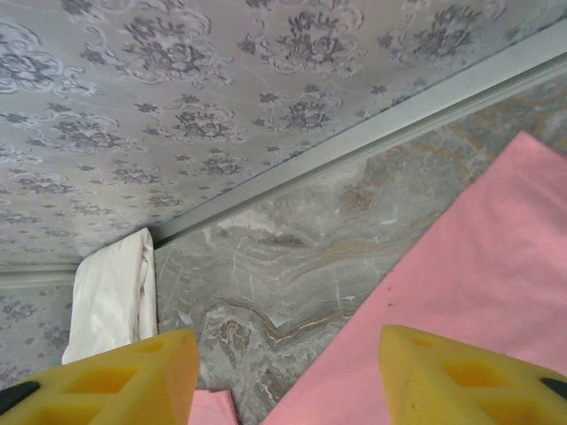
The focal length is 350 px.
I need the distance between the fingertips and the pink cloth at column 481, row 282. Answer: 0.180 metres
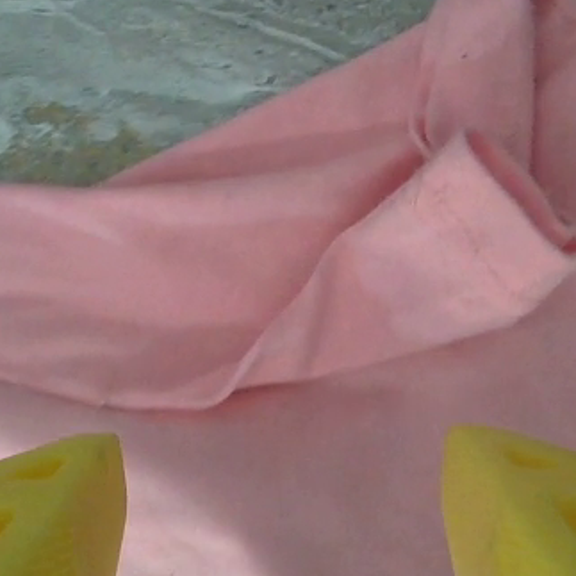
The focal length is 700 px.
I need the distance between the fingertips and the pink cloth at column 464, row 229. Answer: 0.074 metres
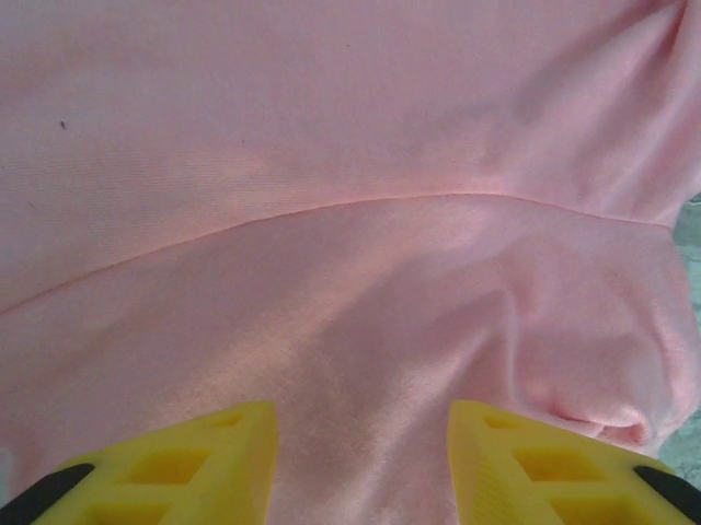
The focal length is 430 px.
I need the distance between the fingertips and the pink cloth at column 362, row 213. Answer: 0.057 metres
